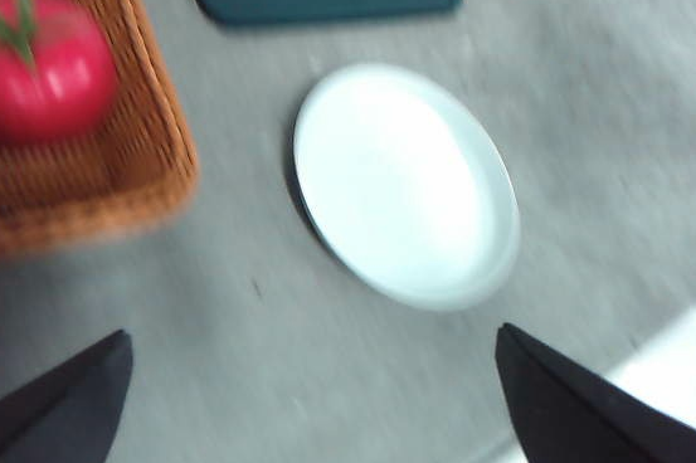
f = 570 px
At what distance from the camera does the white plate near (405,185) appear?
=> 43.1 centimeters.
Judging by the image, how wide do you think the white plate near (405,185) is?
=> 20.0 centimeters.
